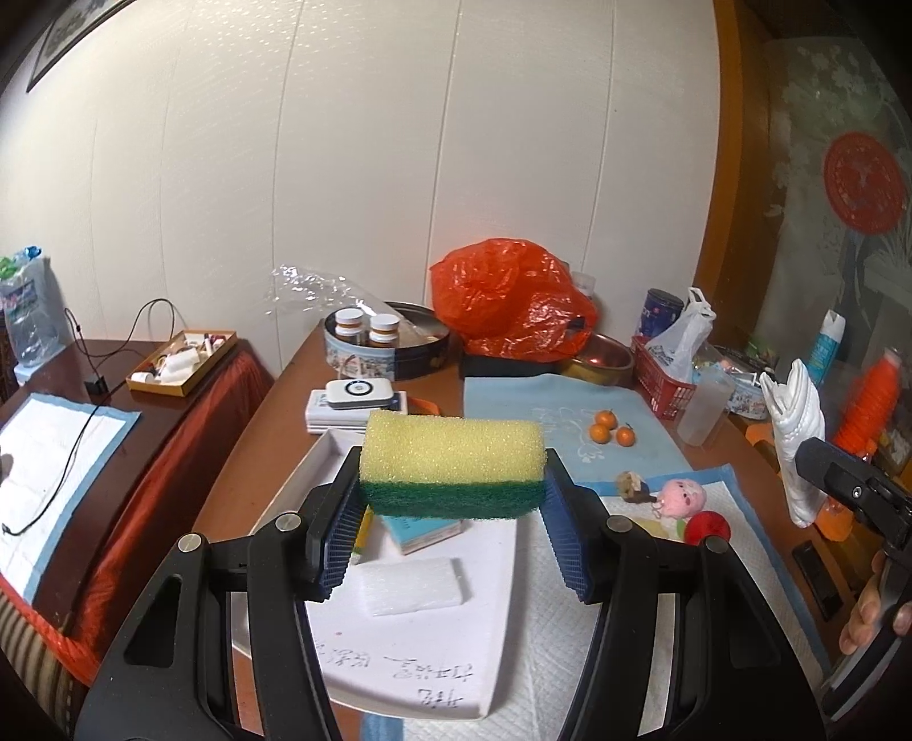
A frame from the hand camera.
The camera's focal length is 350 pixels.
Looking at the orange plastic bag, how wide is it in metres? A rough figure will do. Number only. 0.23
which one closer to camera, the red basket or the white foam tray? white foam tray
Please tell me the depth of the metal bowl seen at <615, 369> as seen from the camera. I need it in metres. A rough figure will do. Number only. 0.64
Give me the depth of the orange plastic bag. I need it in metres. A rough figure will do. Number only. 0.62
